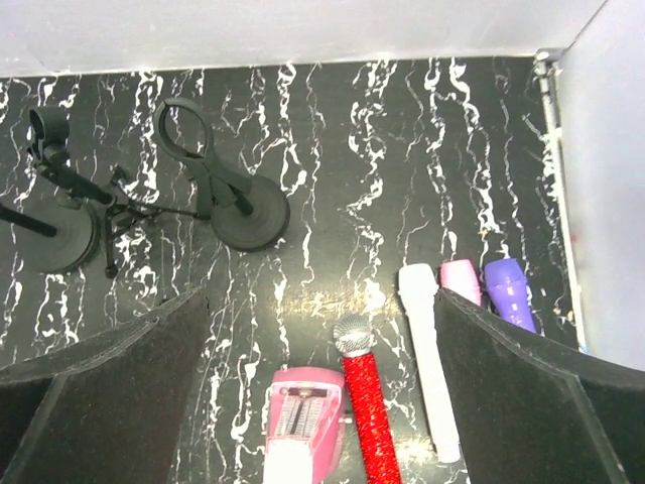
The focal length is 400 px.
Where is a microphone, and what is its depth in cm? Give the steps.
Position in the image: (353, 332)
Edges: (352, 404), (382, 398)
Span in pixels = sqrt((382 - 352)**2 + (404 - 398)**2) = 31 px
Actual span ~ 3.6 cm
Depth = focal length * actual span / span in pixels = 400 * 3.6 / 31 = 46.5 cm
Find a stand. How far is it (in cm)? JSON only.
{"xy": [247, 211], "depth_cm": 52.8}
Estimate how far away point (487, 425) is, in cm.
10.0
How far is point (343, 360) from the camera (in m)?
0.484
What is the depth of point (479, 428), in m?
0.105
